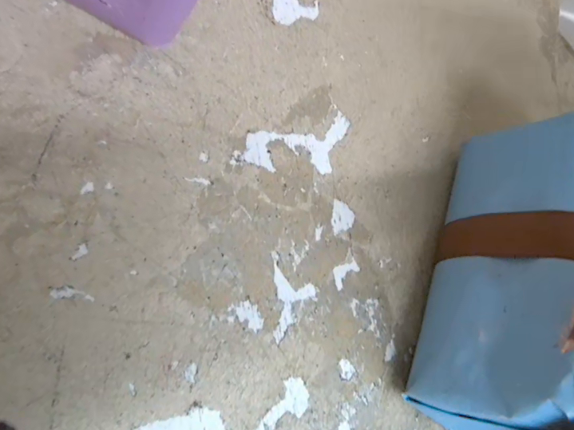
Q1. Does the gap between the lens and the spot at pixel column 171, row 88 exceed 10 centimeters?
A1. Yep

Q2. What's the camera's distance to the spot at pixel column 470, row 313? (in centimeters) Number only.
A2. 22.9

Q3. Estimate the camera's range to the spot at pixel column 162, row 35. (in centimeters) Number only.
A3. 19.1

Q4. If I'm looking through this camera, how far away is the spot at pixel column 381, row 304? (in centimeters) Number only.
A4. 24.8

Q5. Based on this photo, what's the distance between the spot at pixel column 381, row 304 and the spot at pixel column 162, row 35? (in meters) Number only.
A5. 0.144

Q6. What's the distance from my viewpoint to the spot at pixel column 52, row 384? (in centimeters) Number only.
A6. 16.7

